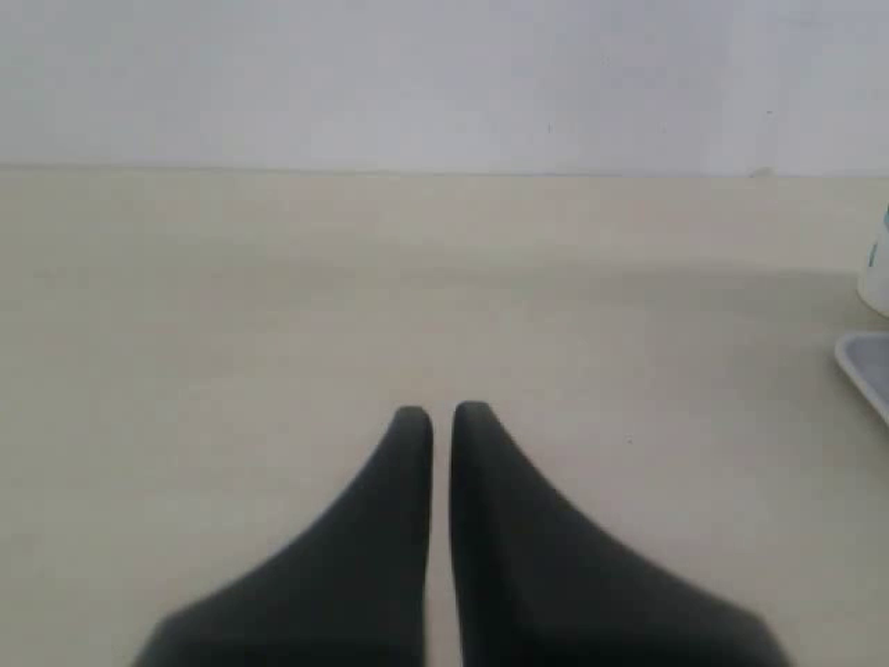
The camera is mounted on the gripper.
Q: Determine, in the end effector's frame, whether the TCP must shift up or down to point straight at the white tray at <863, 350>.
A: down
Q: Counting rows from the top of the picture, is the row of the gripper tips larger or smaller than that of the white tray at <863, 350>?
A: larger
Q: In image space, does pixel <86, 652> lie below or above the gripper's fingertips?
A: below
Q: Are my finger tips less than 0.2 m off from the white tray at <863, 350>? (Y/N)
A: N
